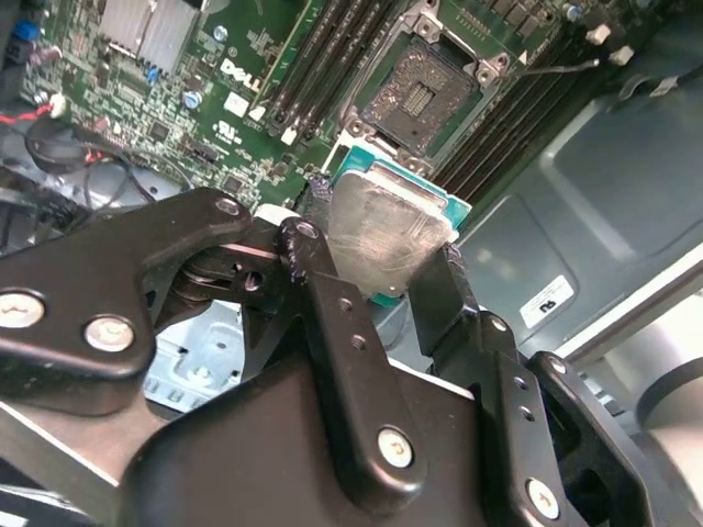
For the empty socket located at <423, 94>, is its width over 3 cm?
yes
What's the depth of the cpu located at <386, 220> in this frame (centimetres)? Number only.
14.2
